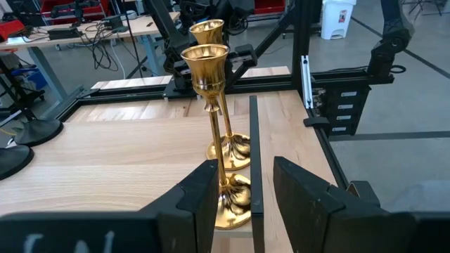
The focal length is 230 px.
To push the black holder at 41,130 off the farther of the photo's left and right edges, which side of it do I poke, right or left? -> left
In which direction, right or left, would the black holder at 41,130 travel across the frame if it were taken away from the middle? -> left
